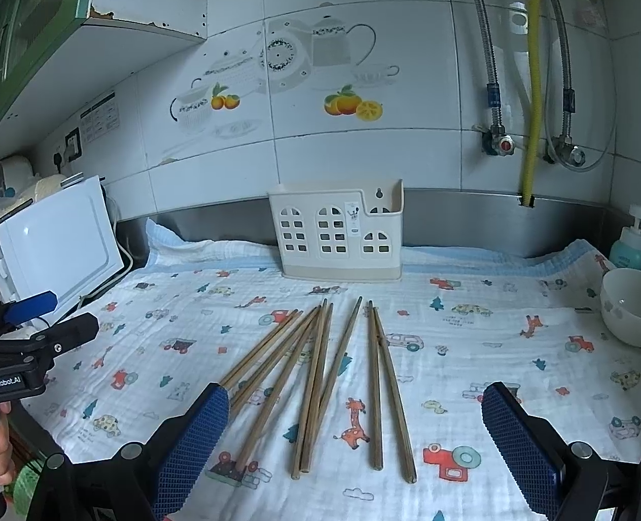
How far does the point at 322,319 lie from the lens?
1.234 ft

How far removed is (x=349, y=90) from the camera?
1.587 feet

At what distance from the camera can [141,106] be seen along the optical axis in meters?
0.57

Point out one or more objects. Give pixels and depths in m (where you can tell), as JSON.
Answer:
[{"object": "patterned cloth", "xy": [506, 369], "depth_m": 0.260}, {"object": "white bowl", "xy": [640, 306]}, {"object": "cream utensil holder", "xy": [341, 235], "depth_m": 0.446}, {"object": "soap bottle", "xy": [630, 242]}]

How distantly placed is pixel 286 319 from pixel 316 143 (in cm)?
32.3

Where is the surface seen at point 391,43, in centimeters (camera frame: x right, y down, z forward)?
(10.8, -37.5, 43.0)

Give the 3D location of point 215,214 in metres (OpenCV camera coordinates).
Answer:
(-0.219, -0.098, 0.623)

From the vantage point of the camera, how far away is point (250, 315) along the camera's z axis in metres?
0.41

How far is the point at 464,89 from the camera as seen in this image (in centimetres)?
43.2

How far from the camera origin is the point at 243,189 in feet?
2.00

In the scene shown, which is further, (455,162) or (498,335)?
(455,162)

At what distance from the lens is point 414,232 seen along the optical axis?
0.54 m

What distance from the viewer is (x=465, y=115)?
1.480 feet

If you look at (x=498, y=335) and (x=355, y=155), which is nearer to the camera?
(x=498, y=335)

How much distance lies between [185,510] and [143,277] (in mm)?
540

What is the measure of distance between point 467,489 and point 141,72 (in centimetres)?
88.4

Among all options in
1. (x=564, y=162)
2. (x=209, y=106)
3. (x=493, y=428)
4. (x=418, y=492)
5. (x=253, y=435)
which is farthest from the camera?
(x=209, y=106)

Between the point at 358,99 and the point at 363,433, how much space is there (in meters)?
0.50
